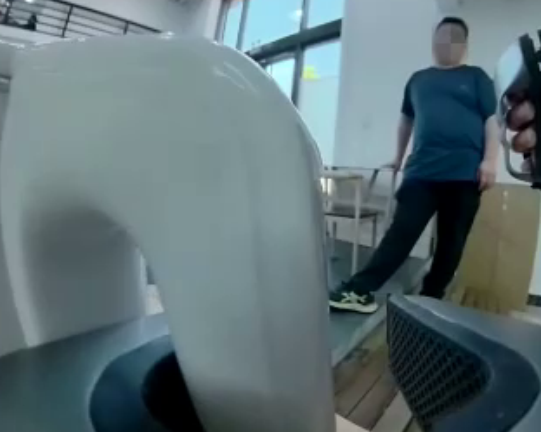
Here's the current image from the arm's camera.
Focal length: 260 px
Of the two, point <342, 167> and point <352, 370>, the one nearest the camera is point <352, 370>.
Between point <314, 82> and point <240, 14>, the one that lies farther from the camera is point <240, 14>.
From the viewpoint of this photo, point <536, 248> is 141 centimetres away.
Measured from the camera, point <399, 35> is 201 centimetres away.
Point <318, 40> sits 309 centimetres from the camera.
